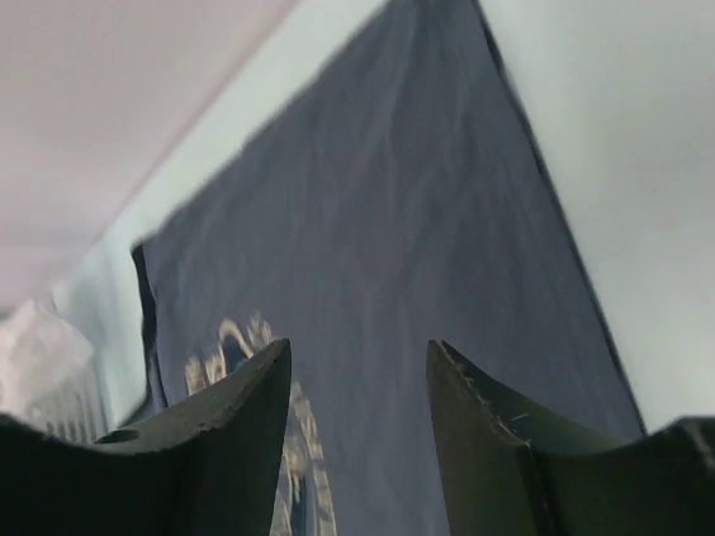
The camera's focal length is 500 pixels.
**Question:** With the surface at (538, 414) as zero, what's the depth of the surface at (303, 345)?
[a] 468mm
[b] 967mm
[c] 325mm
[d] 673mm
**Answer:** [c] 325mm

**Question:** Compute the norm of the vector from the surface at (48, 401) to the surface at (538, 414).
[a] 730mm
[b] 282mm
[c] 454mm
**Answer:** [a] 730mm

**Question:** please estimate depth for the surface at (620, 268)
[a] 259mm
[b] 133mm
[c] 68mm
**Answer:** [a] 259mm

**Question:** Estimate the distance between the camera and the surface at (48, 401).
[a] 655mm
[b] 1042mm
**Answer:** [a] 655mm

**Question:** Of the two, the surface at (482, 237) and the surface at (72, 191), which is closest to the camera?
[a] the surface at (482, 237)
[b] the surface at (72, 191)
**Answer:** [a] the surface at (482, 237)

**Question:** Compute the depth of the surface at (142, 178) in camera coordinates.
[a] 262mm
[b] 563mm
**Answer:** [b] 563mm

**Question:** Between the surface at (72, 191) and the surface at (482, 237), what's the distance?
[a] 1003mm
[b] 459mm
[c] 2192mm
**Answer:** [b] 459mm

